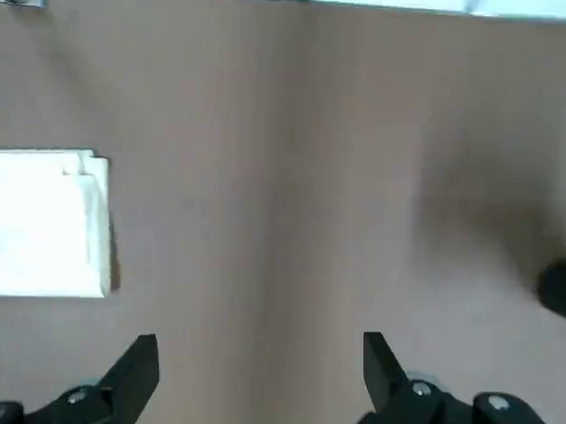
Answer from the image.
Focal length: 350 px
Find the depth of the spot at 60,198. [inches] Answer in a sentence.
Measured from the camera, the spot at 60,198 is 23.4 inches away.
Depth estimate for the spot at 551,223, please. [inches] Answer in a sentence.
Relative to the camera, the spot at 551,223 sits at a depth of 23.0 inches.
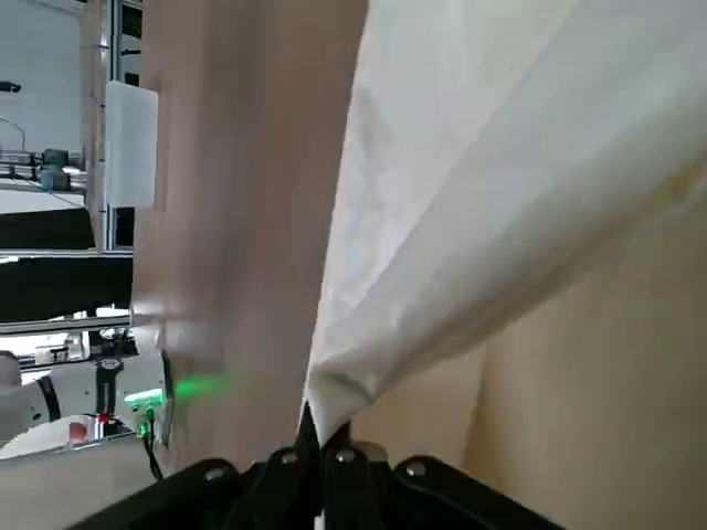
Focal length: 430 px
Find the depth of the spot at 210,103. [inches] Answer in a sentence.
Measured from the camera, the spot at 210,103 is 28.0 inches away.
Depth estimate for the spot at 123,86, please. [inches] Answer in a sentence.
Relative to the camera, the spot at 123,86 sits at a depth of 40.7 inches.
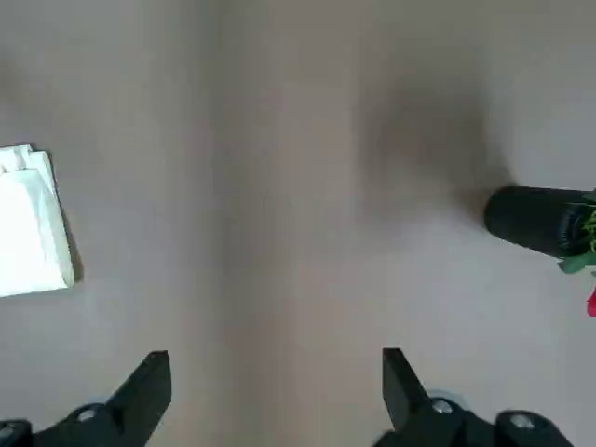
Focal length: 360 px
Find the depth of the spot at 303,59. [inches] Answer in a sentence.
Measured from the camera, the spot at 303,59 is 23.5 inches away.
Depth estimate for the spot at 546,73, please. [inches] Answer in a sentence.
Relative to the camera, the spot at 546,73 sits at a depth of 23.8 inches.
